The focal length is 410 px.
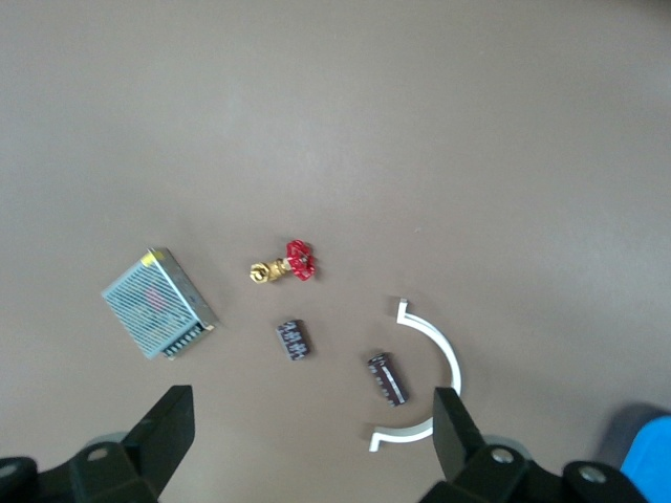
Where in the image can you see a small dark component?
(295,340)

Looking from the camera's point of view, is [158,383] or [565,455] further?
[158,383]

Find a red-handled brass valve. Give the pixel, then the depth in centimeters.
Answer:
(296, 263), 48.7 centimeters

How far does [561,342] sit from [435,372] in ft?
0.51

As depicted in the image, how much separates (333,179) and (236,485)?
457mm

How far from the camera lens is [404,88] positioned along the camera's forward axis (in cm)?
48.8

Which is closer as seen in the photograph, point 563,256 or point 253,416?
point 563,256

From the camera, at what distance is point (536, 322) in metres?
0.49

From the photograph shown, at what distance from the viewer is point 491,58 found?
467 millimetres

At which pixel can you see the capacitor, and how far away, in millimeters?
(387, 379), 500 millimeters

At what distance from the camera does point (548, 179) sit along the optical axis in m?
0.47

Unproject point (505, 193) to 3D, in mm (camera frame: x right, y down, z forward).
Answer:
(198, -74, 479)

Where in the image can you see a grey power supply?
[157, 304]

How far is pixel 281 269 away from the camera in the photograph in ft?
1.67

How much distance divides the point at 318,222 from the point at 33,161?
0.44m

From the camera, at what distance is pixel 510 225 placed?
0.48 meters

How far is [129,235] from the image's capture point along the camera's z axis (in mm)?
573

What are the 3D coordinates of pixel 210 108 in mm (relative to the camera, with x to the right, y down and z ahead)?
(-170, -195, 533)

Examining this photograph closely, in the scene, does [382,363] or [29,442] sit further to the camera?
[29,442]

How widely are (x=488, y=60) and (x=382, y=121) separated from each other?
13.8 cm

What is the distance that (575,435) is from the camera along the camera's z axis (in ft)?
1.61
